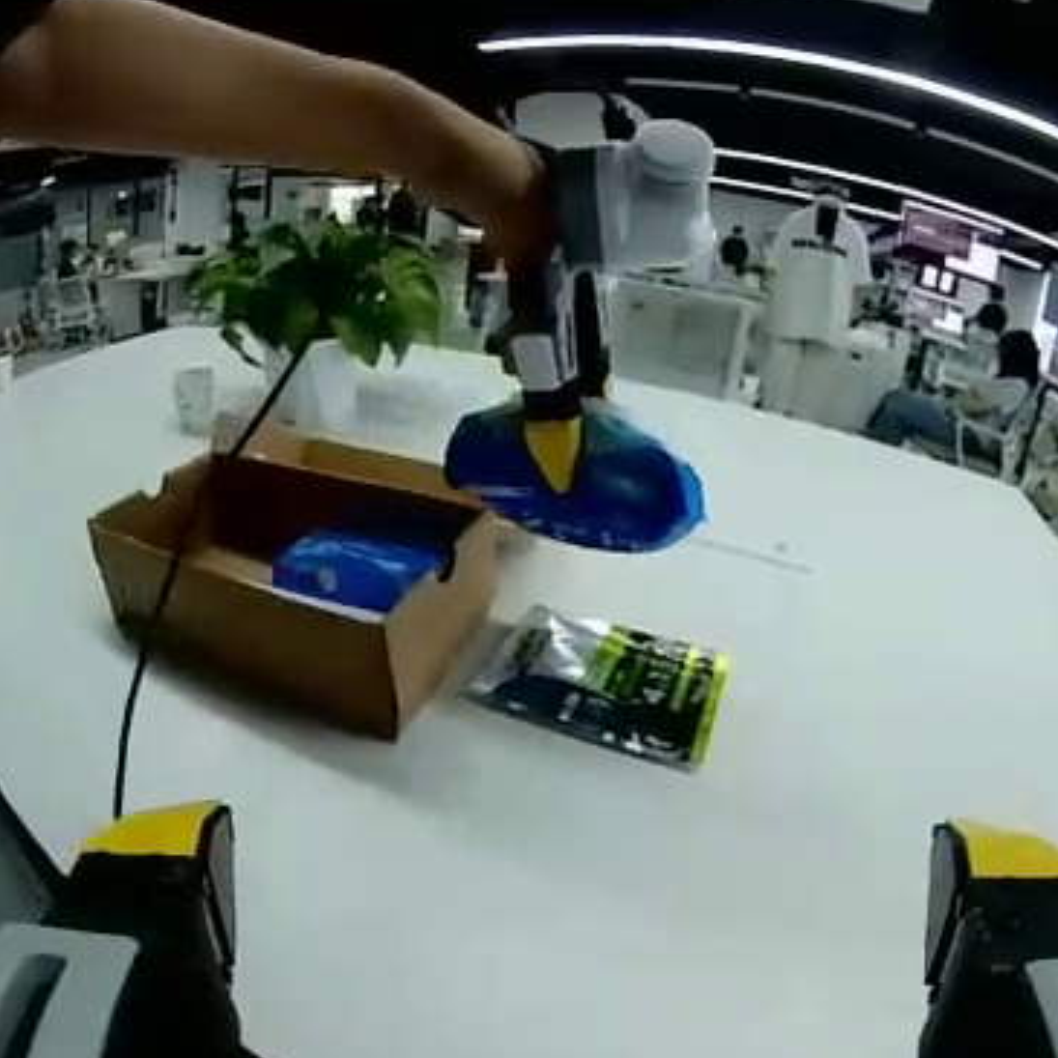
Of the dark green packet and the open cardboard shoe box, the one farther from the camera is the dark green packet.
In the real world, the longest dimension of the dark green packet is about 160 millimetres.
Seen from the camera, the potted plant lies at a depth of 685 millimetres.
